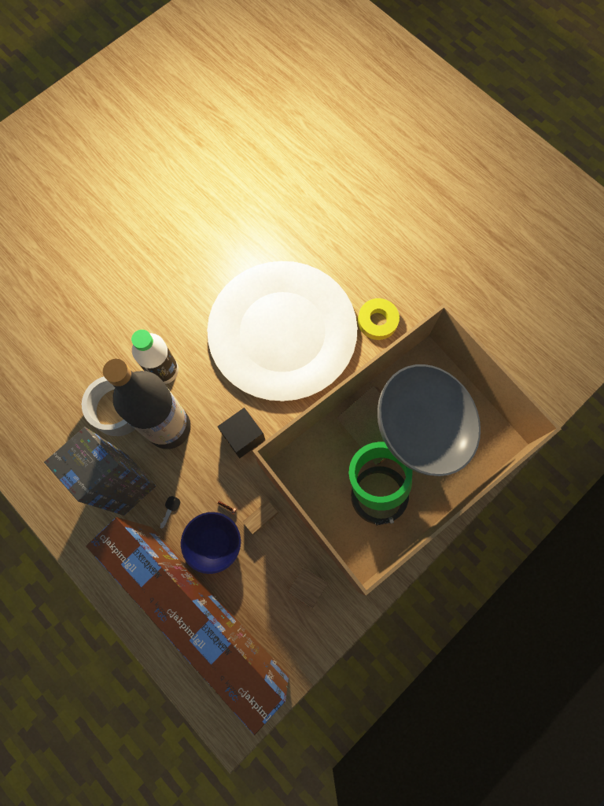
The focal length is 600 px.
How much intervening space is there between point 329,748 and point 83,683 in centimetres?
67.3

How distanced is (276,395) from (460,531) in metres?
0.38

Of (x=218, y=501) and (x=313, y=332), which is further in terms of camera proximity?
(x=313, y=332)

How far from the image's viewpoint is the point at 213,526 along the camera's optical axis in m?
0.97

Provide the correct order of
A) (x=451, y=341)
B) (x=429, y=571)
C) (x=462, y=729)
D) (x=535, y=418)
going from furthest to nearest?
(x=429, y=571)
(x=462, y=729)
(x=451, y=341)
(x=535, y=418)

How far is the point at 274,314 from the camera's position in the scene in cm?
107.1

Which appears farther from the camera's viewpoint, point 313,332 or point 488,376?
point 313,332

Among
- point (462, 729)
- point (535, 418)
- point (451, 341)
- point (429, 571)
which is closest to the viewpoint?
point (535, 418)

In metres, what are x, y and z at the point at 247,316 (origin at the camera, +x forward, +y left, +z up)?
(1.071, 0.097, 0.155)

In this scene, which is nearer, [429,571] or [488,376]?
[488,376]

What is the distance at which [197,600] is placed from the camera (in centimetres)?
78.6

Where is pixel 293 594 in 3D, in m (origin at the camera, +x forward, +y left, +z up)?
(0.906, 0.012, -0.288)

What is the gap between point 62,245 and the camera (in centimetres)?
111.4

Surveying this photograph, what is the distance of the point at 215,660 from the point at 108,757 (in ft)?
3.57

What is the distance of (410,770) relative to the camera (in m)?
1.15

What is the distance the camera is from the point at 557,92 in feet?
6.95

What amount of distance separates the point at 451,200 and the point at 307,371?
440mm

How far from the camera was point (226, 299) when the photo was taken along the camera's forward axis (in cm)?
106.9

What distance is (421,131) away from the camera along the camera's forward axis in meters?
1.18

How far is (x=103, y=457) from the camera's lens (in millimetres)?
794

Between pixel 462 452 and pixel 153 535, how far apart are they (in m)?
0.49

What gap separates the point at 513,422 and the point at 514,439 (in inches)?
1.24

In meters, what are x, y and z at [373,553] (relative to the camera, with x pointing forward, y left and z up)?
(0.962, -0.114, -0.241)
